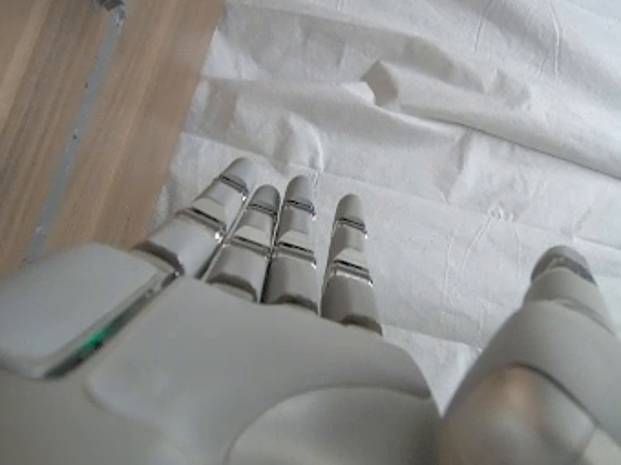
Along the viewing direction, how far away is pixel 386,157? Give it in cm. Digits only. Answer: 60
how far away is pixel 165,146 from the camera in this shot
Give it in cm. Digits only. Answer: 51
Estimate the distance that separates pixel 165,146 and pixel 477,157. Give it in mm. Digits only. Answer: 454
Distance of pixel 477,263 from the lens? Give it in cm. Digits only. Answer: 60
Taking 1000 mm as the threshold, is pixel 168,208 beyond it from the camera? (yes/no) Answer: no
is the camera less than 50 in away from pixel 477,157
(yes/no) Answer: yes
